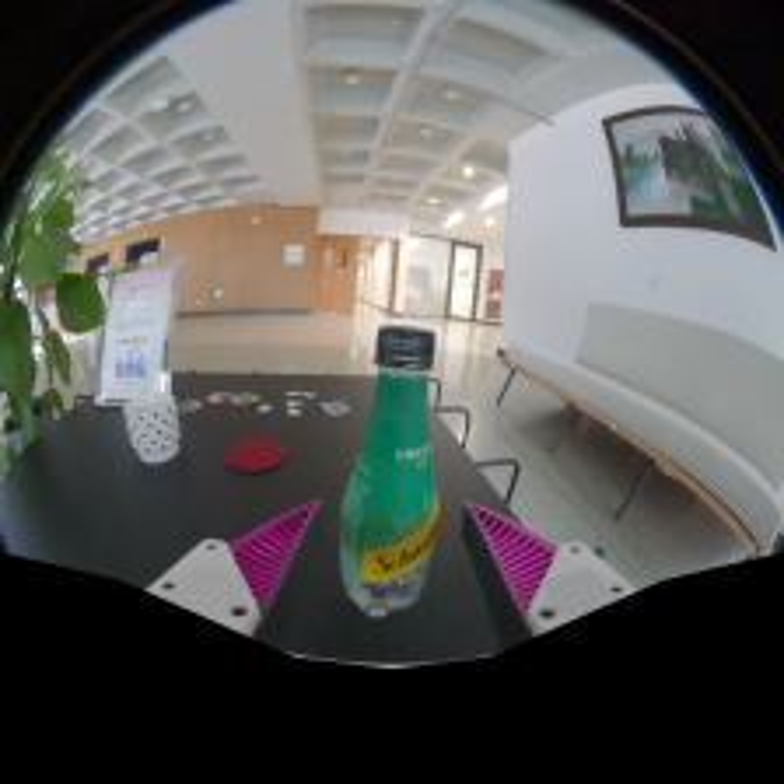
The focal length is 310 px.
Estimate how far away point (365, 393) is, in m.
0.709
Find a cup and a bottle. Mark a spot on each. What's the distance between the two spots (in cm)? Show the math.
Cup: at (152, 421), depth ≈ 30.9 cm
Bottle: at (390, 509), depth ≈ 15.7 cm
Gap in the image plane ≈ 31.7 cm
Depth gap = 30.9 − 15.7 = 15.2 cm
Total distance = √(gap in the image plane² + depth gap²) = √(31.7² + 15.2²) = 35.2 cm
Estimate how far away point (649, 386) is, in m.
1.249
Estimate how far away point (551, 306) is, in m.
2.513
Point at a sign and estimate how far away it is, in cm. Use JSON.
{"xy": [138, 323], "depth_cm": 48.2}
